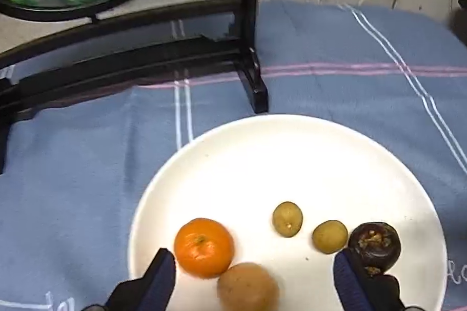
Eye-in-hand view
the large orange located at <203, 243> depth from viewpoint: 214 millimetres.
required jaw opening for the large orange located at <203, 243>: 43 millimetres.
